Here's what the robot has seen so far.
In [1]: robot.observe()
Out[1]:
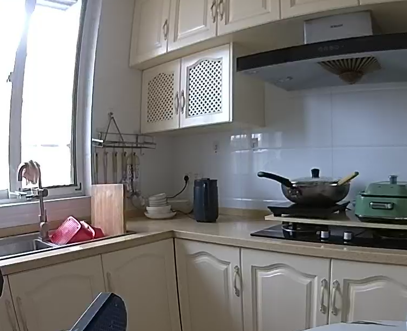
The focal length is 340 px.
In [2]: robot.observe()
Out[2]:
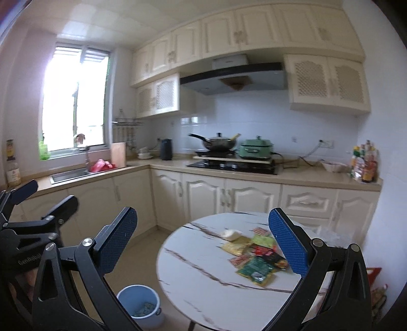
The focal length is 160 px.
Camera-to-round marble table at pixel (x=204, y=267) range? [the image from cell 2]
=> 1.2ft
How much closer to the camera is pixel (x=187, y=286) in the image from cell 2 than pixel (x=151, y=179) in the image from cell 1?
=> 6.3ft
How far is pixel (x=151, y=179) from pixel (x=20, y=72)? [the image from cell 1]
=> 3.6ft
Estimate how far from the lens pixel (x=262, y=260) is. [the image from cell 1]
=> 4.2ft
